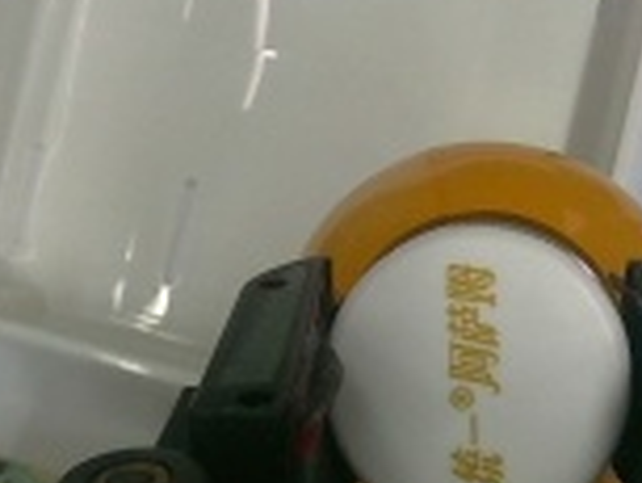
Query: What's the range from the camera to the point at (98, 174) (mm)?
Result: 320 mm
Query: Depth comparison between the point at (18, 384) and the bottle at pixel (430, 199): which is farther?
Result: the point at (18, 384)
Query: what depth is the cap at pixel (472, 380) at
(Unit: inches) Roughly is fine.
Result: 4 in
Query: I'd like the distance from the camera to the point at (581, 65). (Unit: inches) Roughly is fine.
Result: 12 in
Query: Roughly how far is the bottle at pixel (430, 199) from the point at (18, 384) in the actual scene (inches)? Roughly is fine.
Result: 10 in
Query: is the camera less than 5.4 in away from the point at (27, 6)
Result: no
